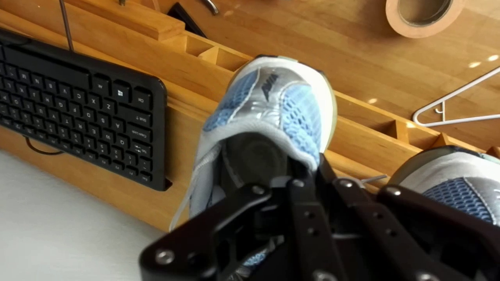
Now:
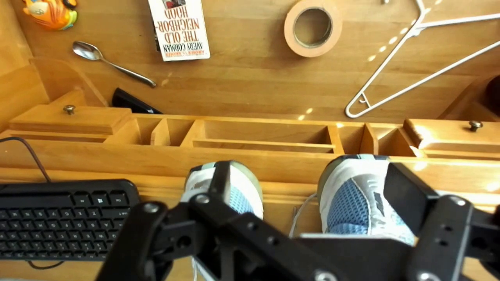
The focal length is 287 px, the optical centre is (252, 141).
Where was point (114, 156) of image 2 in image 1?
[153, 53]
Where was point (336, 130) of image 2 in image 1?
[405, 129]
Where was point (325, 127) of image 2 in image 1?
[393, 121]
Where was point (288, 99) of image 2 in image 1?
[355, 79]
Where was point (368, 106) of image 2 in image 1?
[443, 119]
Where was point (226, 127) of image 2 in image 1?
hidden
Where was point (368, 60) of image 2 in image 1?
[468, 66]
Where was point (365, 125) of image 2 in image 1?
[440, 135]
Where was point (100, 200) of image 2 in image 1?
[120, 93]
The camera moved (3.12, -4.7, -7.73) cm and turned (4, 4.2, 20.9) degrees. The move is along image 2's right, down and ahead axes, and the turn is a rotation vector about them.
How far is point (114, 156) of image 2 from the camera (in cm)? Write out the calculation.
Match in image 1: (153, 53)
Lens distortion: small
Corrected for the turn = (153, 53) rotated by (-4, -4.2, -20.9) degrees = (109, 117)
Shift in y = 117 − 156 = -39 px
Pixels from centre = 117 − 141 = -24 px
Depth = (focal length × move down − pixels from centre × move ahead) ÷ shift = (287 × (-4.7) − (-24) × (-7.73)) ÷ (-39) = (-1348.9 − 185.52) ÷ (-39) = -1534.42 ÷ (-39) = 39.3 cm
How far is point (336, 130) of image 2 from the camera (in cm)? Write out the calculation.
Match in image 1: (405, 129)
Lens distortion: small
Corrected for the turn = (405, 129) rotated by (-4, -4.2, -20.9) degrees = (368, 101)
Shift in x = 368 − 336 = 32 px
Pixels from centre = 368 − 252 = 116 px
Depth = (focal length × move right − pixels from centre × move ahead) ÷ shift = (287 × 3.12 − 116 × (-7.73)) ÷ 32 = (895.44 − (-896.68)) ÷ 32 = 1792.12 ÷ 32 = 56.0 cm
